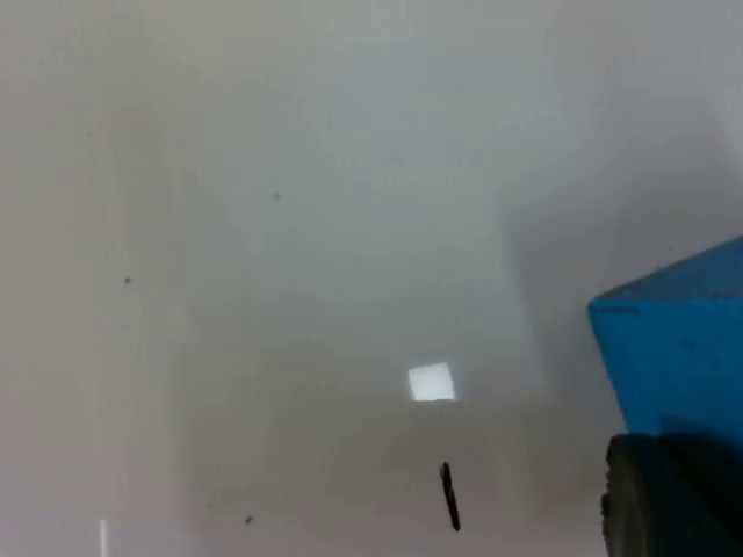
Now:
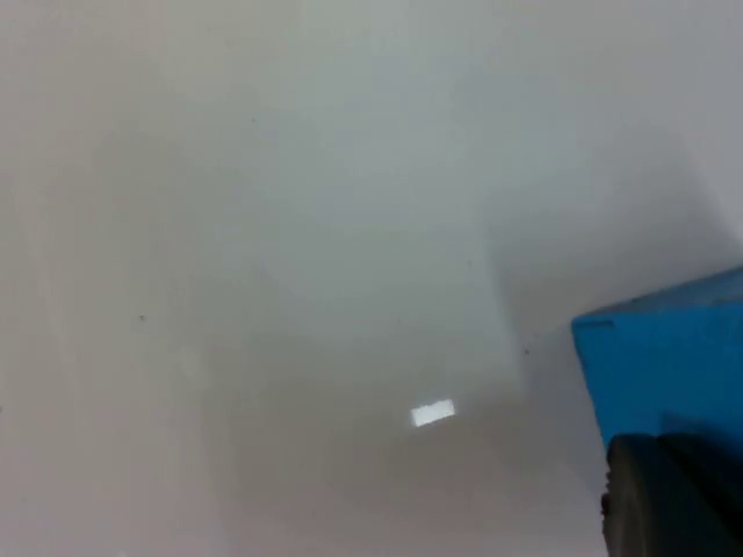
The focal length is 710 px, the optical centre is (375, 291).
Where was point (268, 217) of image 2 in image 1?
[391, 112]
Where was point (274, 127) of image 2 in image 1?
[402, 16]
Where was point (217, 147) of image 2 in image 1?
[343, 34]
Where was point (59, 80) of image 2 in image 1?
out of view
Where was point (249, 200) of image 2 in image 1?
[372, 92]
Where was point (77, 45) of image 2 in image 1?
out of view
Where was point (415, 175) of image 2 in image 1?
[541, 80]
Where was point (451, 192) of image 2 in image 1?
[576, 101]
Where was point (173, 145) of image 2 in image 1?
[299, 27]
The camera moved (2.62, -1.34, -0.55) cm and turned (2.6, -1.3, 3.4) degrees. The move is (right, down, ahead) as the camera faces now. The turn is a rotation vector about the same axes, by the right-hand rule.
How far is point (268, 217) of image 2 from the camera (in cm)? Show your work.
In image 1: (391, 112)
Lens distortion: small
Without the rotation = (391, 112) rotated by (-2.6, 1.3, -3.4) degrees = (397, 145)
Disparity in x = 397 − 268 = 129 px
Pixels from centre = 397 − 375 = 22 px
Depth = (focal length × move right − pixels from centre × move ahead) ÷ disparity = (710 × 2.62 − 22 × (-0.55)) ÷ 129 = (1860.2 − (-12.1)) ÷ 129 = 1872.3 ÷ 129 = 14.5 cm
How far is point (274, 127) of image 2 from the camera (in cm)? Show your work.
In image 1: (402, 16)
Lens distortion: small
Without the rotation = (402, 16) rotated by (-2.6, 1.3, -3.4) degrees = (402, 51)
Disparity in x = 402 − 274 = 128 px
Pixels from centre = 402 − 375 = 27 px
Depth = (focal length × move right − pixels from centre × move ahead) ÷ disparity = (710 × 2.62 − 27 × (-0.55)) ÷ 128 = (1860.2 − (-14.85)) ÷ 128 = 1875.05 ÷ 128 = 14.6 cm
